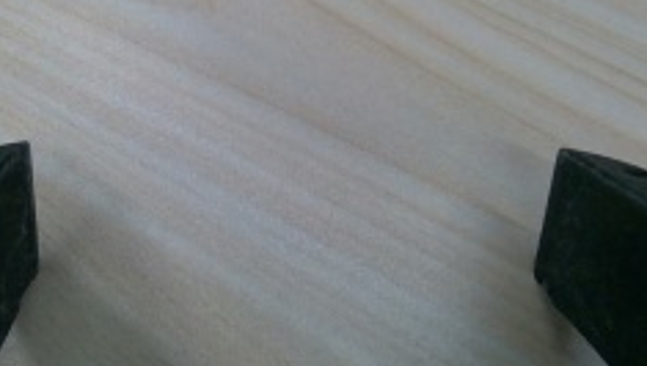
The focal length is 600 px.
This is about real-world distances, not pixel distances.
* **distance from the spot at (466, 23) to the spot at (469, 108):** 2.1 cm
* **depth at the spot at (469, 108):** 12.2 cm
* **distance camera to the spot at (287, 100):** 11.6 cm
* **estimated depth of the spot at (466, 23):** 13.0 cm
